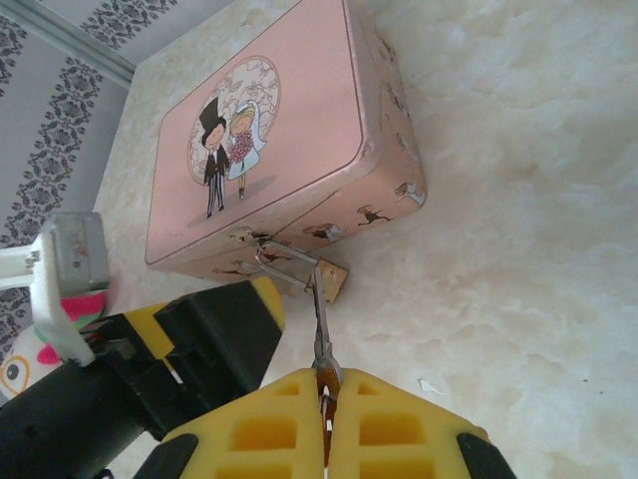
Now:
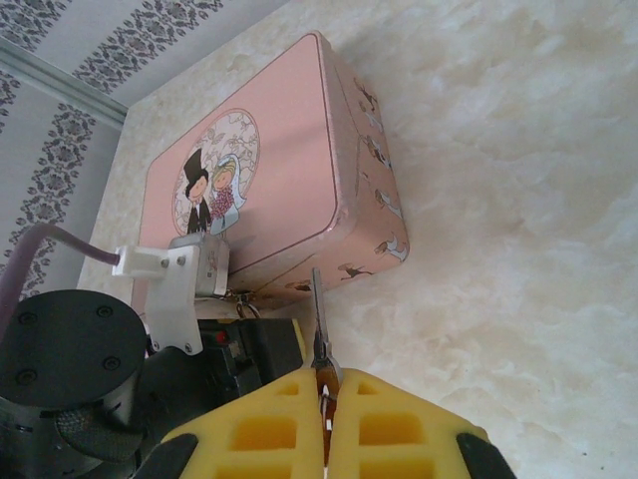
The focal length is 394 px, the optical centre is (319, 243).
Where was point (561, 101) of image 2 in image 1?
[584, 49]
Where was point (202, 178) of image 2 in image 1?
[220, 125]
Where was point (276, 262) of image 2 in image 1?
[295, 200]
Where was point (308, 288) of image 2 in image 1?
[325, 235]
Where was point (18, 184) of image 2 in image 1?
[25, 137]
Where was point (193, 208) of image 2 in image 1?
[210, 155]
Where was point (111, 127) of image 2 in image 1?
[118, 84]
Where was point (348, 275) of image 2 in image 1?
[366, 221]
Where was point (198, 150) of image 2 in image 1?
[215, 99]
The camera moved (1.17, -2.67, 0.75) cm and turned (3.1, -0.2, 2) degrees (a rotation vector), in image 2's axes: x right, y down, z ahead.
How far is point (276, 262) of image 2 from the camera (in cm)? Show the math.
In image 1: (295, 200)
Lens distortion: small
With the camera's turn undone = (295, 200) rotated by (-3.1, 0.2, -2) degrees = (295, 222)
Shift in y = 222 - 262 = -40 px
Pixels from centre = 222 - 243 = -21 px
Depth = (focal length · move down - pixels from centre · move ahead) / shift = (394 · (-2.67) - (-21) · 0.75) / (-40) = (-1051.98 - (-15.75)) / (-40) = -1036.23 / (-40) = 25.9 cm
